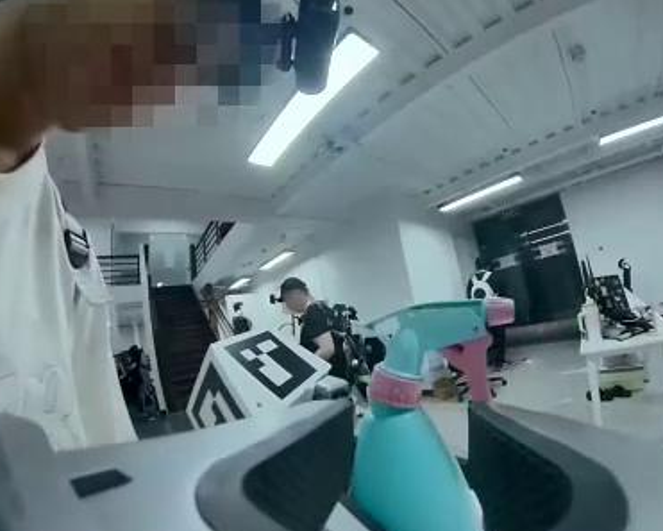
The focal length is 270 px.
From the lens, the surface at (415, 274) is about 351 cm away.
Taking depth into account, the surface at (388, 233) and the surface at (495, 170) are 175 cm apart.
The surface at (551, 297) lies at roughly 384 cm from the camera.
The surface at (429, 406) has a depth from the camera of 287 cm.
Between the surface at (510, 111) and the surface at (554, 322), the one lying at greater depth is the surface at (554, 322).
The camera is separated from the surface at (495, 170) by 310 cm.
